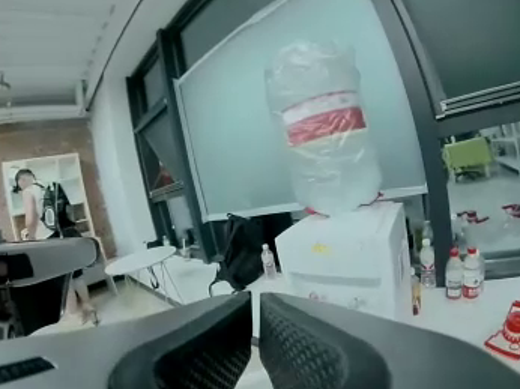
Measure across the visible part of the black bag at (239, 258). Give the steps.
Physical span ≈ 25.4 cm
Edges: (224, 254), (262, 264)
Span in the image = sqrt((262 - 224)^2 + (264 - 254)^2) = 39 px
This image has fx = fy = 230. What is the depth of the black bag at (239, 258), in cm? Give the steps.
Distance = focal length * physical span / span in the image = 230 * 25.4 / 39 = 149.8 cm
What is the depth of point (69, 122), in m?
2.980
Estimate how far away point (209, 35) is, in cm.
175.3
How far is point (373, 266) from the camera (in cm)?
48.0
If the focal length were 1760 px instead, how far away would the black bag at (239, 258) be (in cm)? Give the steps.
Distance = focal length * physical span / span in the image = 1760 * 25.4 / 39 = 1146.3 cm
